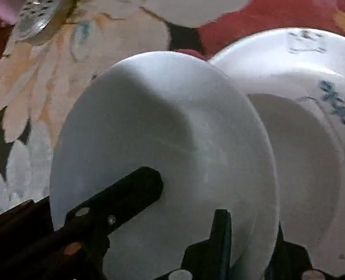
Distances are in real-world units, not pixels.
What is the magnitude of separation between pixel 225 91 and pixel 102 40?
32.0cm

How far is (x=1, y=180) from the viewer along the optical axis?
0.445 metres

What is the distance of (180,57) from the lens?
0.109 metres

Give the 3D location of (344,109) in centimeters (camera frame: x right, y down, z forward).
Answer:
(12.7, -2.4, 19.3)

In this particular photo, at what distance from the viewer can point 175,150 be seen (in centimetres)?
15.4

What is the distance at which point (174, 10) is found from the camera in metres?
0.329

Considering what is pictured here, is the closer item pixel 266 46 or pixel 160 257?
pixel 160 257

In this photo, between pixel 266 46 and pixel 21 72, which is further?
pixel 21 72

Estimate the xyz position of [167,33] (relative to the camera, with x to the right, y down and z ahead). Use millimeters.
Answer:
(-9, -122, 326)

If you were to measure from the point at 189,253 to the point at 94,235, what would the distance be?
4.1cm

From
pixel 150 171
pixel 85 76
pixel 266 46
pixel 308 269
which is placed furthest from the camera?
pixel 85 76

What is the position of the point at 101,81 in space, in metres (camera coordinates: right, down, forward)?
(-0.033, -0.027, 0.131)

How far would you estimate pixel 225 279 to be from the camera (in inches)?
3.12

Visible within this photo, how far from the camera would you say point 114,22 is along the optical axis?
374 mm

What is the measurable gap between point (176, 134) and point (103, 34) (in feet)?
0.944

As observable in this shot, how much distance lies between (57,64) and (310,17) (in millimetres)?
352

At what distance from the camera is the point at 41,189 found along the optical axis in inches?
15.06

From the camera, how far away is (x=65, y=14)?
0.429m

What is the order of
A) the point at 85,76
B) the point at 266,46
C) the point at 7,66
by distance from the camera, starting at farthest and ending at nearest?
the point at 7,66
the point at 85,76
the point at 266,46

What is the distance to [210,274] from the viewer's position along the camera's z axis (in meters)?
0.080

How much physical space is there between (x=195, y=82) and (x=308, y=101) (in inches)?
5.16

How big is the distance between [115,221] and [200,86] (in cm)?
6.9

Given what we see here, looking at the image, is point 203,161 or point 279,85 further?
point 279,85
